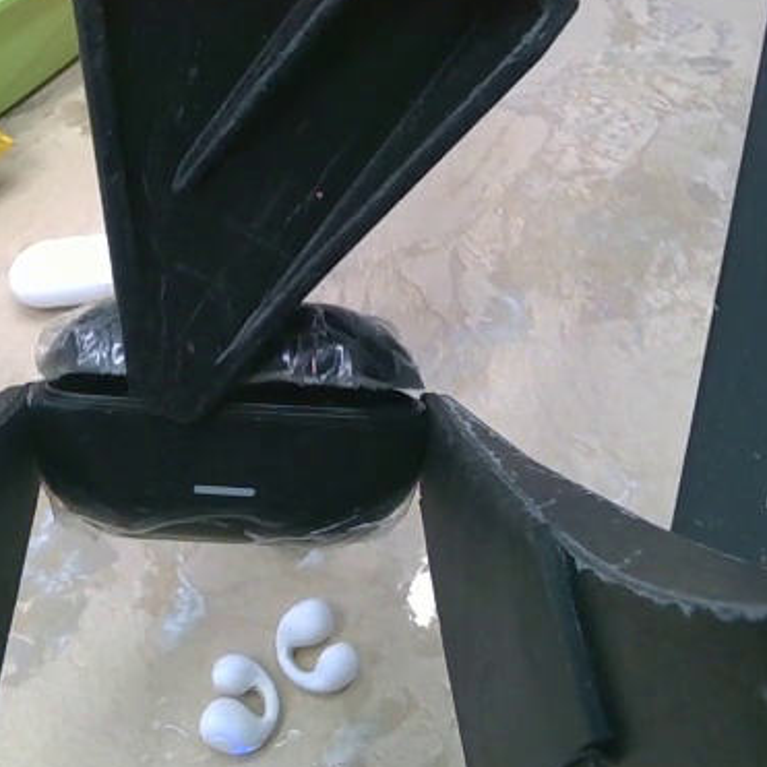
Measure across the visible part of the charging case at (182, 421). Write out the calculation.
Real size ≈ 6.2 cm
Endpoints: (35, 420), (426, 424)
Apparent size = √((426 - 35)² + (424 - 420)²) = 391 px
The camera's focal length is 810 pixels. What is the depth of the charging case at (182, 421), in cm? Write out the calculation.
Depth = focal length · real size / apparent size = 810 · 6.2 / 391 = 12.8 cm
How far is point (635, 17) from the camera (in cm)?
51.6
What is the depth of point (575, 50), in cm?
49.8
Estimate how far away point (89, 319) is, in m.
0.132
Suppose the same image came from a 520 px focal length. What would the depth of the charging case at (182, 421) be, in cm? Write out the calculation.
Depth = focal length · real size / apparent size = 520 · 6.2 / 391 = 8.2 cm
